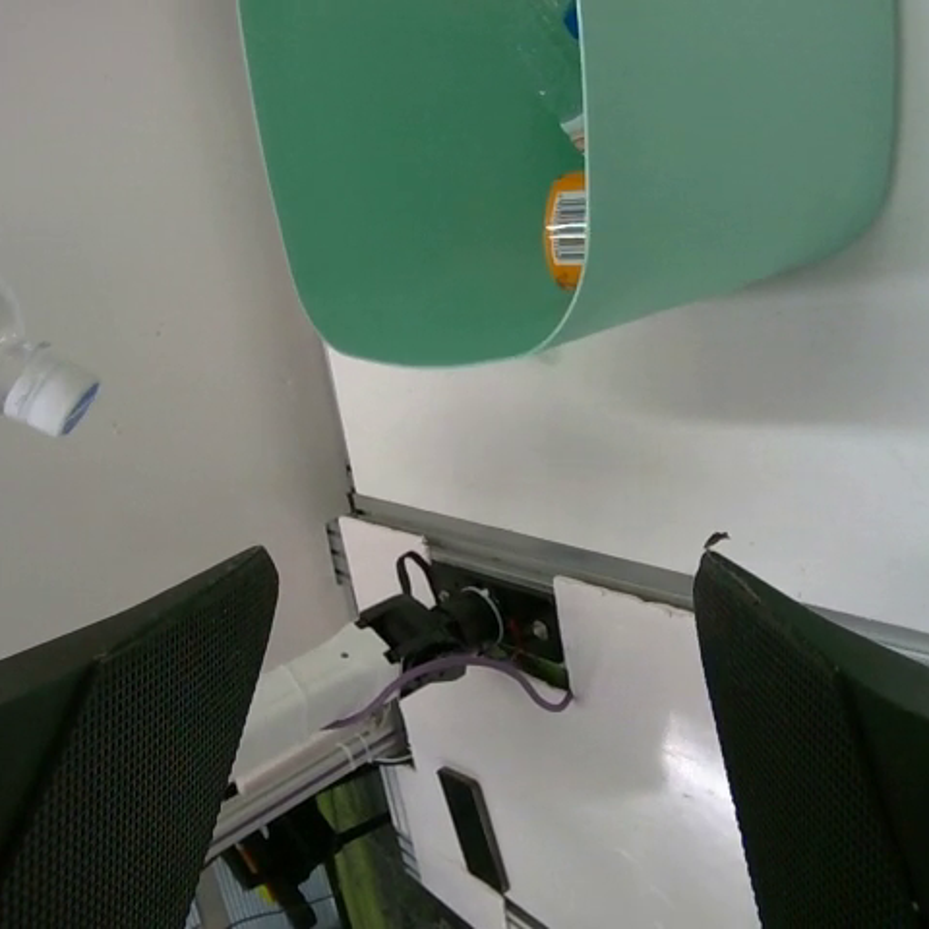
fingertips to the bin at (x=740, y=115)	21.9 cm
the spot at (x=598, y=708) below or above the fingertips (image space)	below
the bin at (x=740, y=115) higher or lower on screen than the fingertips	higher
